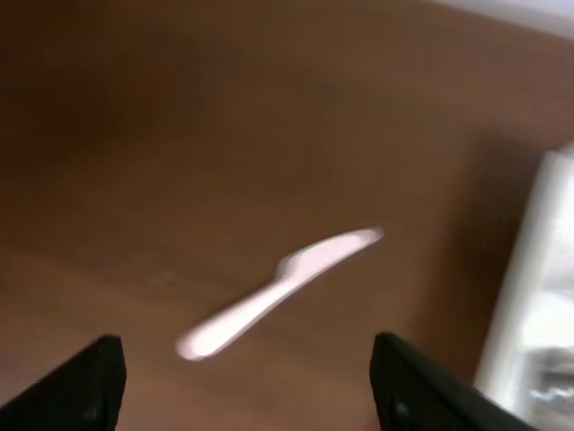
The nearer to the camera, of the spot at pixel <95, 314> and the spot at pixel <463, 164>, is the spot at pixel <95, 314>.
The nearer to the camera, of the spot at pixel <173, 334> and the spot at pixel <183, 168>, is the spot at pixel <173, 334>.
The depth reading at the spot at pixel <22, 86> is 14 inches.
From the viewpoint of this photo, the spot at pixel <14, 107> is 14 inches away.
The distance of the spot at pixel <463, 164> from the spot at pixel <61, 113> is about 15 inches.
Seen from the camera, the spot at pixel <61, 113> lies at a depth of 14 inches.
